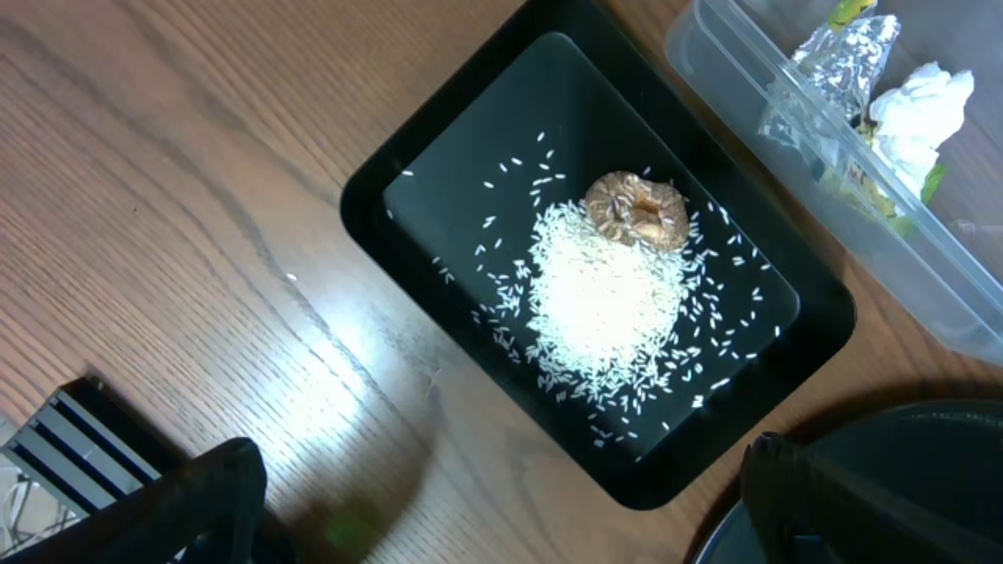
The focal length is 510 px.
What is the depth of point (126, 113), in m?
0.316
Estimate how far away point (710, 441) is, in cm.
32.8
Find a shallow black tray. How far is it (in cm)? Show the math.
Pixel: (376, 220)
Edges: (442, 87), (768, 413)
Apparent size = √((768 − 442)² + (413 − 87)²) = 461 px
True size ≈ 28.0 cm
Distance from the camera = focal length × true size / apparent size = 510 × 28.0 / 461 = 31.0 cm
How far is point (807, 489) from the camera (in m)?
0.076
